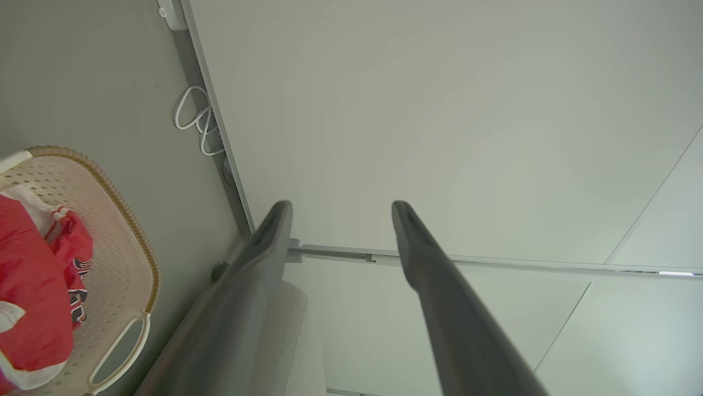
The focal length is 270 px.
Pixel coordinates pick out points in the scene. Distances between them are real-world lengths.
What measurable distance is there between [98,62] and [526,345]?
5.188 ft

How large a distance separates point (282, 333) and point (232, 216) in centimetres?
48.2

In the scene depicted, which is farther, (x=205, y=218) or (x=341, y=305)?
(x=341, y=305)

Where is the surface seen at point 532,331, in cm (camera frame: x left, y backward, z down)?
(-70.9, -102.4, 55.6)

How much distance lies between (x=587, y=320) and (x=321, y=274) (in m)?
0.993

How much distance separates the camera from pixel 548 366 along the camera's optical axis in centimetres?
113.8

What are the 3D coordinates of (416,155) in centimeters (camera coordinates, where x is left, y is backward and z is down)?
(-17.3, -71.1, -8.9)

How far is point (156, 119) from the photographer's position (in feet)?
1.958

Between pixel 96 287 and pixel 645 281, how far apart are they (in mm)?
1420

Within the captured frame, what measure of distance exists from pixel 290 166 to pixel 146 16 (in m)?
0.461

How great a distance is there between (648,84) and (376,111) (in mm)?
599

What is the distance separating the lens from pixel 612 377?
1138mm

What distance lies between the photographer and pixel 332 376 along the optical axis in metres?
1.443

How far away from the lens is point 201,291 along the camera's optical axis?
2.547 ft

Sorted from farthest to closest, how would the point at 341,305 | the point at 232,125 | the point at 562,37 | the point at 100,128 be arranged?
the point at 341,305, the point at 232,125, the point at 562,37, the point at 100,128

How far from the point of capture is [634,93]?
562 millimetres

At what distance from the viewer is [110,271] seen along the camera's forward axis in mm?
418

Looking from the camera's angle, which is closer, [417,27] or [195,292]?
[417,27]

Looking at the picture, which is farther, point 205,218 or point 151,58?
point 205,218

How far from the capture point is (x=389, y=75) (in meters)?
0.608

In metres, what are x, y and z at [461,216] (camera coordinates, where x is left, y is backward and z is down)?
(-0.331, -0.804, 0.082)

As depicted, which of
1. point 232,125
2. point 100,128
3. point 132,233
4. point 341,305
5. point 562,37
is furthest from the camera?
point 341,305

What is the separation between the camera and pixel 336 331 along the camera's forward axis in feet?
3.989
